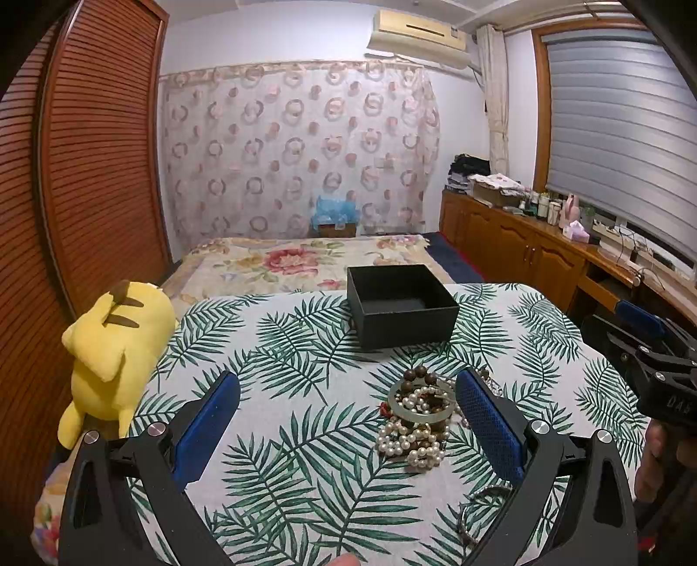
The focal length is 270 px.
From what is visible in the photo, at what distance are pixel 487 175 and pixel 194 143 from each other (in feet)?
7.893

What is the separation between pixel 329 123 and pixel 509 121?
1.525 meters

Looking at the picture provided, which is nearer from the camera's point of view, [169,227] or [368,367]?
[368,367]

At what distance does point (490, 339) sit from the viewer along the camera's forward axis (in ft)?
1.147

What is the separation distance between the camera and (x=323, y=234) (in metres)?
2.002

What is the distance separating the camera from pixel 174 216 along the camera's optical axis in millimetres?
1857

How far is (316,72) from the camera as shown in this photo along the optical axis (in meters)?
1.543

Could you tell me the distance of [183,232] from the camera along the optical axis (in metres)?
1.945

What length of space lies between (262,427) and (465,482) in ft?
0.654

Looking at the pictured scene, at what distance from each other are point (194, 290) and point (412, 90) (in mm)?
2182

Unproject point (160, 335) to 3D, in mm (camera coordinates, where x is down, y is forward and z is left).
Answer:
(97, 546, 469)

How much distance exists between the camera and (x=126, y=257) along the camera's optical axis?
2.556 ft

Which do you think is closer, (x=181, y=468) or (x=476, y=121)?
(x=181, y=468)

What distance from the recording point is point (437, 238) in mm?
1544

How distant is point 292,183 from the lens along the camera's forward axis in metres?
1.979

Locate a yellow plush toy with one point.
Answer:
(113,348)

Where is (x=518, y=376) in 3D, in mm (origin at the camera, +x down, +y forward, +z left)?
(104, 284, -220)

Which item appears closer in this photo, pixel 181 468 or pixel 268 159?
pixel 181 468
